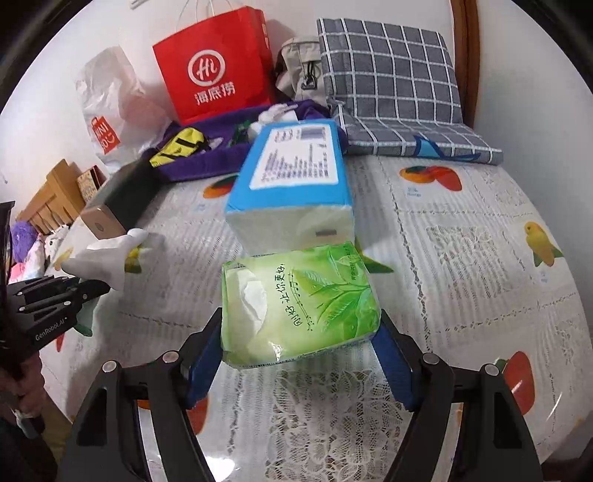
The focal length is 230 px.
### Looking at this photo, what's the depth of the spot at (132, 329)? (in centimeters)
16.1cm.

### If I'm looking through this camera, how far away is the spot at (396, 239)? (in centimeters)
18.4cm.

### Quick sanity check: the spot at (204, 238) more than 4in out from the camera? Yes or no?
Yes.

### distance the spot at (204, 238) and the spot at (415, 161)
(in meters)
0.275m.

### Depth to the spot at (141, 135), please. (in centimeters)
38.2cm.

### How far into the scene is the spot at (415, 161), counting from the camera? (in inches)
10.2in.

